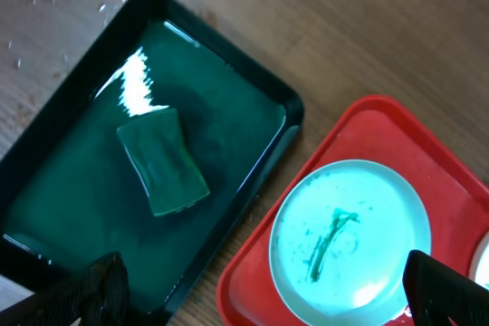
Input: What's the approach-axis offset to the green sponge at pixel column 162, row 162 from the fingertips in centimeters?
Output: 17.0
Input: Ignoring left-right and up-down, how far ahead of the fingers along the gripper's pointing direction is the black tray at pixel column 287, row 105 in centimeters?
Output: 22.9
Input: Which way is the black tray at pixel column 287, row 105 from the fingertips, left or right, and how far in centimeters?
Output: 2.1 right
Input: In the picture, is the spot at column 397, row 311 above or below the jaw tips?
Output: Below.
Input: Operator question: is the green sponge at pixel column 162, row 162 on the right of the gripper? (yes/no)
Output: No.
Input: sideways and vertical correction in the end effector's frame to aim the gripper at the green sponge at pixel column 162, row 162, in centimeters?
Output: 9.5 left / 4.4 down
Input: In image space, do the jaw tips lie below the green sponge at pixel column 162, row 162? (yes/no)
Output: Yes.
